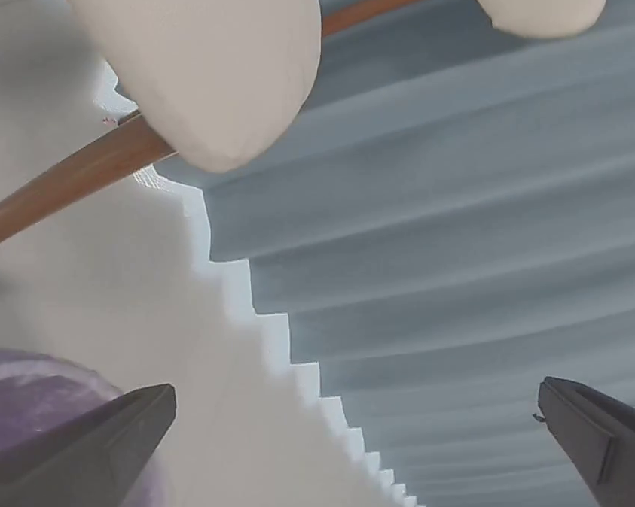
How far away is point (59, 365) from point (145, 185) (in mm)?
500

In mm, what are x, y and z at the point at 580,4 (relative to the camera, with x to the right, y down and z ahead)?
(277, -258, 304)

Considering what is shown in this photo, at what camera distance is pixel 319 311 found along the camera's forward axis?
1001mm

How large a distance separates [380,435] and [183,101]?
140.2cm

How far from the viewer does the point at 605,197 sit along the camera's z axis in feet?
2.028

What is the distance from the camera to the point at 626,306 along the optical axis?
0.713 m

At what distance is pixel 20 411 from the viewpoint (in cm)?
29.1

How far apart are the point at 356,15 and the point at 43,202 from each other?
1.401 ft

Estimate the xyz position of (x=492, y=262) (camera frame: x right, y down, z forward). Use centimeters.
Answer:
(33.0, 2.3, 70.0)

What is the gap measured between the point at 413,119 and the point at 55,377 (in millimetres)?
596

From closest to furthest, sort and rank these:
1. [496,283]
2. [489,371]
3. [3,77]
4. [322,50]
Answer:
1. [3,77]
2. [322,50]
3. [496,283]
4. [489,371]

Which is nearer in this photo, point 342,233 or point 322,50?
point 322,50

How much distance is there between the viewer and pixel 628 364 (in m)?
0.877

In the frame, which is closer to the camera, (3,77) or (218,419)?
(3,77)

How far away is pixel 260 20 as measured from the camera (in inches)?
8.78

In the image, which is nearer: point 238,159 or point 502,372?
point 238,159

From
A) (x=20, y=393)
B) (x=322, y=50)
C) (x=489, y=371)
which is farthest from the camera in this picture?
(x=489, y=371)

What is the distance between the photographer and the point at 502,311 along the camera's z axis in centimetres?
82.5

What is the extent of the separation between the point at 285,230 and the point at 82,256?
0.354 meters

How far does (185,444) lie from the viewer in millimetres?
673

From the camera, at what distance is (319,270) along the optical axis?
845 mm

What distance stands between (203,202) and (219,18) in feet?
2.200

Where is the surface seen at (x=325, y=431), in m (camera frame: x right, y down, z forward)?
(0.017, 0.556, 1.181)
